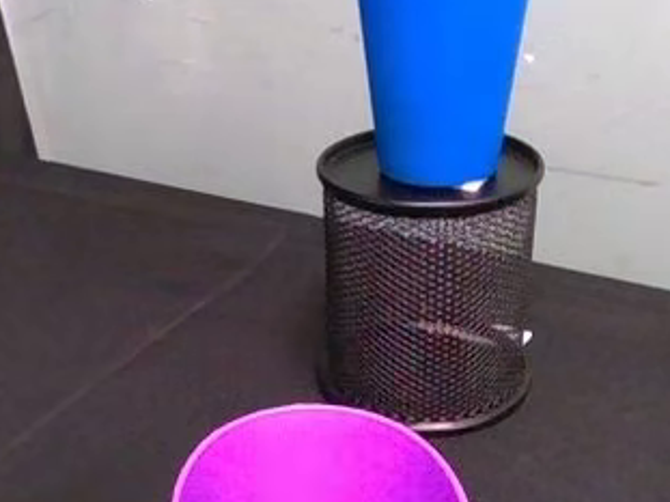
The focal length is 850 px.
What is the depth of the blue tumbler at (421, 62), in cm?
28.3
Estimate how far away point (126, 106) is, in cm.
97.8
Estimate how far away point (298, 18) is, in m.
0.791
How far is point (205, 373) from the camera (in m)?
0.377
